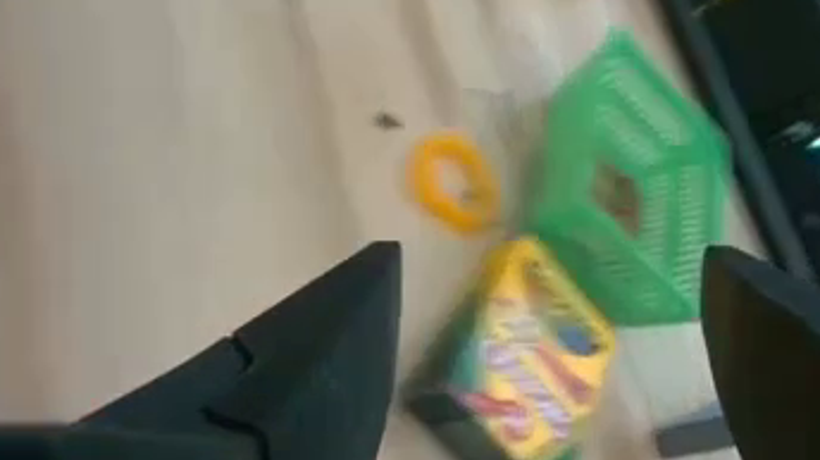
gripper pushed 0.09 m where it points... still short of the yellow-green crayon box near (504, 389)? Return a boolean.

true

